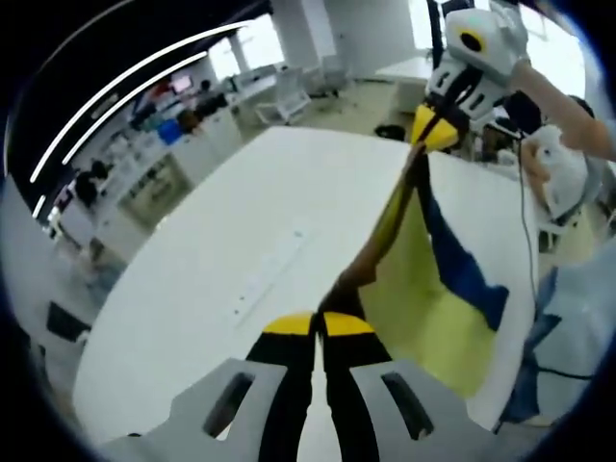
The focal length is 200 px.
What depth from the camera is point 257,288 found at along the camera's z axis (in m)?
0.412

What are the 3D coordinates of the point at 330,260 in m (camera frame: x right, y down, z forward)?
(0.031, 0.071, 0.419)

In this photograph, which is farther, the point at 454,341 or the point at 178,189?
the point at 178,189

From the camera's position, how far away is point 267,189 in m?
0.624

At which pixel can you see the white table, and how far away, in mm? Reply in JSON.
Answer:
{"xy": [241, 250], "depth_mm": 488}

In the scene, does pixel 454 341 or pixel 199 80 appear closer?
pixel 454 341

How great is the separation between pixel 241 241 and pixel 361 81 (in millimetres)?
4895

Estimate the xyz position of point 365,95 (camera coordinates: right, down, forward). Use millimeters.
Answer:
(928, -2424, 3180)

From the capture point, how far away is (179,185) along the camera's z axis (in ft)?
8.131

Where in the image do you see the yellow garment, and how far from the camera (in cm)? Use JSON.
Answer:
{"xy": [423, 289], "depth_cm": 30.4}

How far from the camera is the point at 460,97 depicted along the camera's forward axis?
142mm

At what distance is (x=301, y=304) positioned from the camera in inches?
14.60

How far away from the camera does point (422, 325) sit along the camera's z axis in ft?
0.929

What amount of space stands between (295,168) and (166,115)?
5215mm

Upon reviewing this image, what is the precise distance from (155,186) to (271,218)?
360.4cm

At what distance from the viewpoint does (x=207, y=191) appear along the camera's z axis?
28.20 inches

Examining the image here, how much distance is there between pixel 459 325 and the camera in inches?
10.27

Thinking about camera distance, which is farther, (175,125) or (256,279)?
(175,125)

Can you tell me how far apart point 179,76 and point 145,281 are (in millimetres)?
5769
